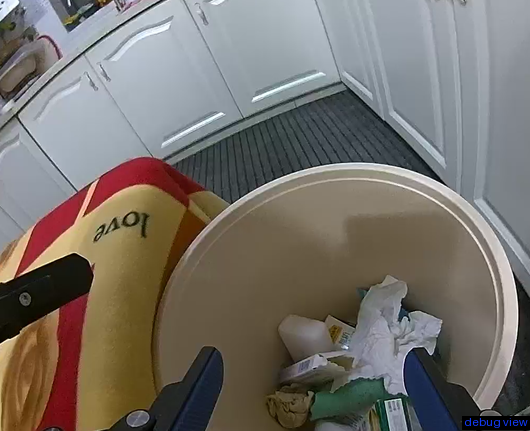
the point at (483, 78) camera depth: 15.8 inches
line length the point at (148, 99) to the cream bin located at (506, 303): 56.6 inches
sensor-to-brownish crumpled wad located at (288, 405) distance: 12.4 inches
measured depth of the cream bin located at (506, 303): 5.7 inches
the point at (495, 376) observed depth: 4.8 inches
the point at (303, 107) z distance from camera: 55.3 inches
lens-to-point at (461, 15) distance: 14.6 inches
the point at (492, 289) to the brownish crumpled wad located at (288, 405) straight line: 10.0 inches
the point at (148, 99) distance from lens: 51.0 inches
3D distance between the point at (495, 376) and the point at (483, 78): 18.7 inches
